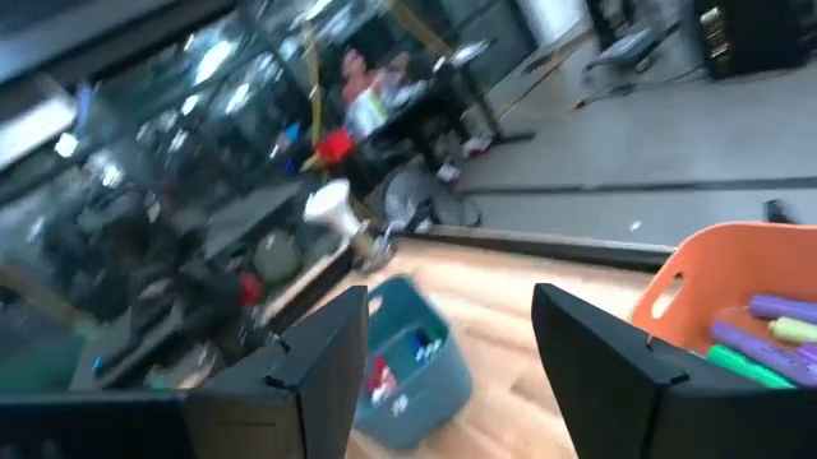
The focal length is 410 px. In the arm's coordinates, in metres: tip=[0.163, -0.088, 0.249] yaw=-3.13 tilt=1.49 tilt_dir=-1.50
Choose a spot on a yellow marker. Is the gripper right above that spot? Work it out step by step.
Yellow marker: pixel (793, 330)
Going straight down, the gripper lands: below the image
Offset right in the image: about 0.150 m
Offset up in the image: about 0.144 m
Image right, in the arm's axes = (cos(yaw), sin(yaw)) = (cos(-3.13), sin(-3.13)) = (-1.000, -0.012)
Image up, in the arm's axes = (-sin(yaw), cos(yaw)) = (0.012, -1.000)
Move = offset right * image right + offset up * image up = 0.150 * (-1.000, -0.012) + 0.144 * (0.012, -1.000) = (-0.148, -0.146) m
Goal = tip + move = (0.163, -0.088) + (-0.148, -0.146) = (0.015, -0.234) m
Length of the move = sqrt((-0.148)^2 + (-0.146)^2) = 0.208 m
Lined up (within 0.02 m)? 0.208 >= 0.02, so no
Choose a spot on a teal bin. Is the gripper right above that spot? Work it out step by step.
Teal bin: pixel (398, 421)
Going straight down, the gripper lands: below the image
Offset right in the image: about -0.173 m
Offset up in the image: about 0.184 m
Image right, in the arm's axes = (cos(yaw), sin(yaw)) = (cos(-3.13), sin(-3.13)) = (-1.000, -0.012)
Image up, in the arm's axes = (-sin(yaw), cos(yaw)) = (0.012, -1.000)
Move = offset right * image right + offset up * image up = -0.173 * (-1.000, -0.012) + 0.184 * (0.012, -1.000) = (0.175, -0.182) m
Goal = tip + move = (0.163, -0.088) + (0.175, -0.182) = (0.338, -0.270) m
Length of the move = sqrt(0.175^2 + (-0.182)^2) = 0.252 m
Lined up (within 0.02 m)? 0.252 >= 0.02, so no
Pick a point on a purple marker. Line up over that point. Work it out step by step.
Purple marker: pixel (787, 362)
Going straight down, the gripper lands: below the image
Offset right in the image: about 0.127 m
Offset up in the image: about 0.121 m
Image right, in the arm's axes = (cos(yaw), sin(yaw)) = (cos(-3.13), sin(-3.13)) = (-1.000, -0.012)
Image up, in the arm's axes = (-sin(yaw), cos(yaw)) = (0.012, -1.000)
Move = offset right * image right + offset up * image up = 0.127 * (-1.000, -0.012) + 0.121 * (0.012, -1.000) = (-0.126, -0.123) m
Goal = tip + move = (0.163, -0.088) + (-0.126, -0.123) = (0.037, -0.211) m
Length of the move = sqrt((-0.126)^2 + (-0.123)^2) = 0.176 m
Lined up before the move (within 0.02 m)? 0.176 >= 0.02, so no
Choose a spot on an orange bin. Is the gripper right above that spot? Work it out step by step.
Orange bin: pixel (742, 260)
Going straight down, the gripper lands: below the image
Offset right in the image: about 0.155 m
Offset up in the image: about 0.194 m
Image right, in the arm's axes = (cos(yaw), sin(yaw)) = (cos(-3.13), sin(-3.13)) = (-1.000, -0.012)
Image up, in the arm's axes = (-sin(yaw), cos(yaw)) = (0.012, -1.000)
Move = offset right * image right + offset up * image up = 0.155 * (-1.000, -0.012) + 0.194 * (0.012, -1.000) = (-0.153, -0.196) m
Goal = tip + move = (0.163, -0.088) + (-0.153, -0.196) = (0.010, -0.284) m
Length of the move = sqrt((-0.153)^2 + (-0.196)^2) = 0.249 m
Lined up (within 0.02 m)? 0.249 >= 0.02, so no
